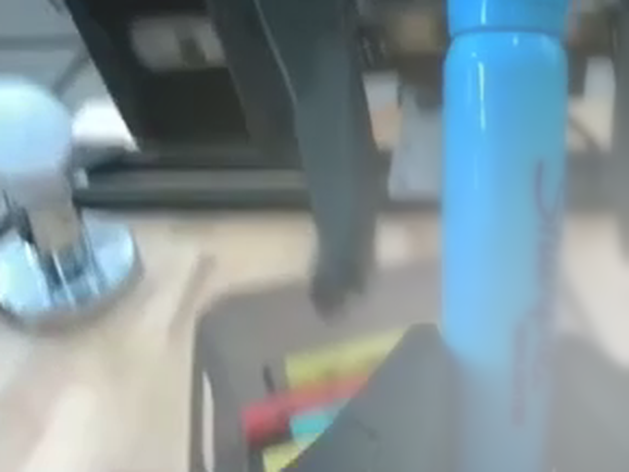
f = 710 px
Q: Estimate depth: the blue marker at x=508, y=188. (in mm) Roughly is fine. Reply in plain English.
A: From the viewpoint of this photo, the blue marker at x=508, y=188 is 83 millimetres away.
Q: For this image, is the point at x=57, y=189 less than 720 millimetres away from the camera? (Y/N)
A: Y
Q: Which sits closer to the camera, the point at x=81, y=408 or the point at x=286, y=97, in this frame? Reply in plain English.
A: The point at x=81, y=408 and the point at x=286, y=97 differ in depth, and the closer of them is the point at x=286, y=97.
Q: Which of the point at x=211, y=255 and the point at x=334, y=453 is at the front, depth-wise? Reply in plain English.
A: Between the point at x=211, y=255 and the point at x=334, y=453, the lens is nearest to the point at x=334, y=453.
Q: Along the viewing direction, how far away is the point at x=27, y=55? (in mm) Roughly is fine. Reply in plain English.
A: The image puts the point at x=27, y=55 at a depth of 2945 millimetres.
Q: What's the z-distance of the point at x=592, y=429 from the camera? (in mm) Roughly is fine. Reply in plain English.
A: The point at x=592, y=429 has a depth from the camera of 73 millimetres.
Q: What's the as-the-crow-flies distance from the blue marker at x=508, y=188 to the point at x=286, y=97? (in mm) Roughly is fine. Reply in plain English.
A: The real-world distance between the blue marker at x=508, y=188 and the point at x=286, y=97 is approximately 80 millimetres.
